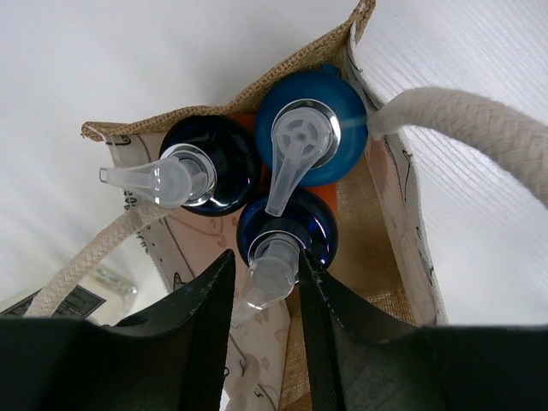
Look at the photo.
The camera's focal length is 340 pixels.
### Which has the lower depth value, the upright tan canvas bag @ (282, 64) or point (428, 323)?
the upright tan canvas bag @ (282, 64)

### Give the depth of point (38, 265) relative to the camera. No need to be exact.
About 38 centimetres from the camera.

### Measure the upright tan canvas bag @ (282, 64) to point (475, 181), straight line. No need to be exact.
Just about 22 centimetres.

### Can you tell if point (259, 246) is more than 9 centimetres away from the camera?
yes

